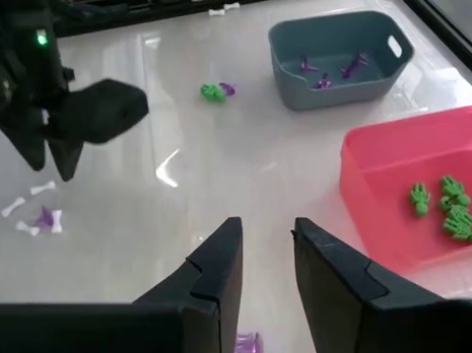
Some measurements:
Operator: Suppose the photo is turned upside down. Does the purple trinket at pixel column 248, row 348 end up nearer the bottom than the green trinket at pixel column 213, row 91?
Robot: no
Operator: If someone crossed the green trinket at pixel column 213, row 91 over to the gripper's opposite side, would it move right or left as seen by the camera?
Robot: right
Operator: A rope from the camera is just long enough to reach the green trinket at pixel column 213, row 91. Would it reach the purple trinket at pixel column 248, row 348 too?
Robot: yes
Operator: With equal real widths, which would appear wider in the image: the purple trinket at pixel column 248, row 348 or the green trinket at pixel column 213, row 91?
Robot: the purple trinket
